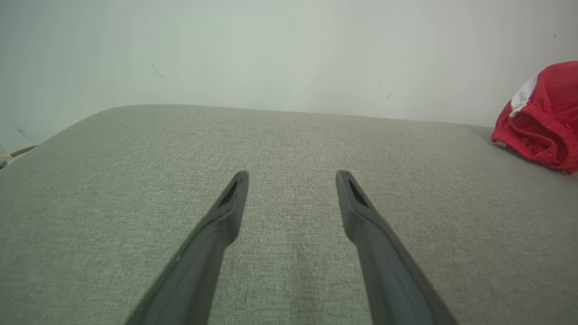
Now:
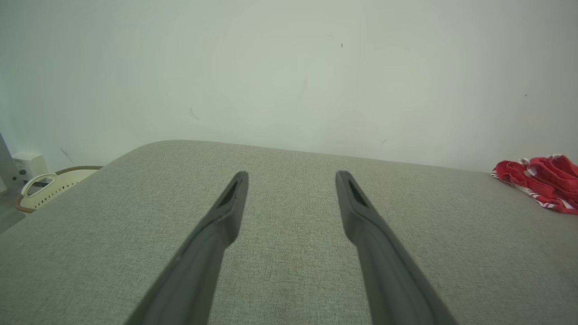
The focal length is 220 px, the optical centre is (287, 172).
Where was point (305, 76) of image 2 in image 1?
[292, 14]
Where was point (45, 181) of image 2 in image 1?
[2, 164]
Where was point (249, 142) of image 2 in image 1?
[230, 105]
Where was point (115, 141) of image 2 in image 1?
[70, 112]
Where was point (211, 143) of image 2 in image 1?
[177, 106]
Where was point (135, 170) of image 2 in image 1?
[68, 147]
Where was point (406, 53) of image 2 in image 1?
out of view
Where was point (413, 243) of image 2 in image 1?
[450, 230]
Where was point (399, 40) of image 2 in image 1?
out of view
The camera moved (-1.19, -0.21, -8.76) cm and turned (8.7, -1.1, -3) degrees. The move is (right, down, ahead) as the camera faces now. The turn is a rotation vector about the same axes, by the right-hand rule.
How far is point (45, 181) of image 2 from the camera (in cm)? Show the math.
In image 1: (2, 164)
Lens distortion: too large to triangulate
Depth by eye ≈ 60.2 cm
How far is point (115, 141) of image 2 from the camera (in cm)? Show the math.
In image 1: (70, 112)
Lens distortion: too large to triangulate
Depth by eye ≈ 62.8 cm
